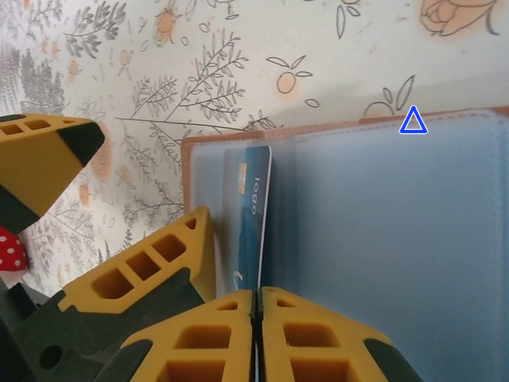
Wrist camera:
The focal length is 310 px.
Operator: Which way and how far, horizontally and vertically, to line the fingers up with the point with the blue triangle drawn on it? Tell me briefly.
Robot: About 0.046 m to the right and 0.050 m up.
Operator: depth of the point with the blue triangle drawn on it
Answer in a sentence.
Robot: It's 0.092 m away.
